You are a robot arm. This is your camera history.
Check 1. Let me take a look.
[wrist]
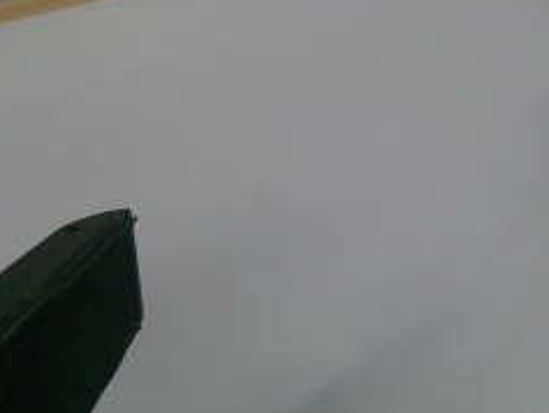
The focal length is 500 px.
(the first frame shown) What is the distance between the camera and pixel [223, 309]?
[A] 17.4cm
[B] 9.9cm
A
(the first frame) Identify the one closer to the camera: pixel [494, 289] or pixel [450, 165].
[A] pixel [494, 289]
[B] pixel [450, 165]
A
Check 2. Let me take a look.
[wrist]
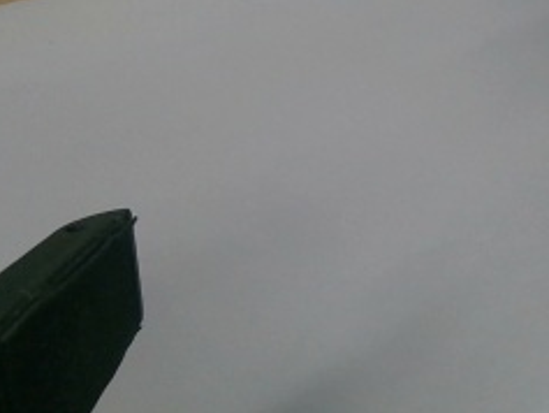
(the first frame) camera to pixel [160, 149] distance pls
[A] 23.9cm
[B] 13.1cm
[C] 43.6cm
A
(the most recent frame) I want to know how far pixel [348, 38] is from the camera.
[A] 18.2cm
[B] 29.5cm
B
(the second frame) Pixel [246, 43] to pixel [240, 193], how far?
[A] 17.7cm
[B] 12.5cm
B
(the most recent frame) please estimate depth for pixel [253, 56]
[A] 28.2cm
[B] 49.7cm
A
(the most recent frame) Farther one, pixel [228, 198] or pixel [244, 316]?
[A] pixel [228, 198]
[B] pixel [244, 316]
A
